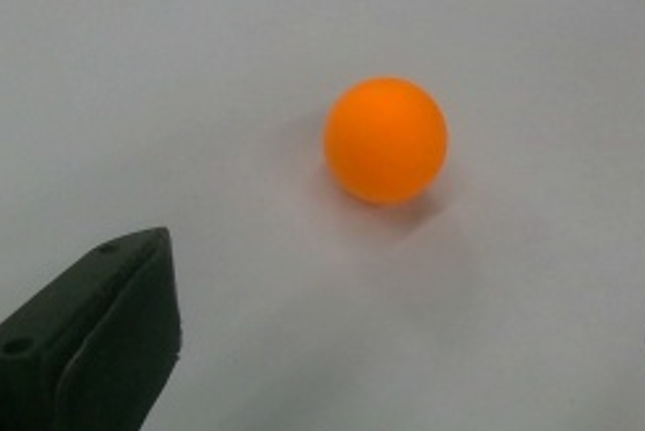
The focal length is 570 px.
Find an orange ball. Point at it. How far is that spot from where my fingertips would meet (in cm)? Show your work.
Where the fingertips would meet: at (406, 257), depth ≈ 11.4 cm
Orange ball: at (387, 124), depth ≈ 16.7 cm
Ahead = object depth - fingertip depth = 16.7 - 11.4 = 5.3 cm
Right of the fingertips ≈ -0.1 cm
Down from the fingertips ≈ -3.6 cm
Straight-line distance = √(ahead² + right² + down²) = √(5.3² + (-0.1)² + (-3.6)²) = 6.4 cm
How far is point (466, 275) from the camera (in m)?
0.184
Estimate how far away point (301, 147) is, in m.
0.203
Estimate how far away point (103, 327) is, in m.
0.072
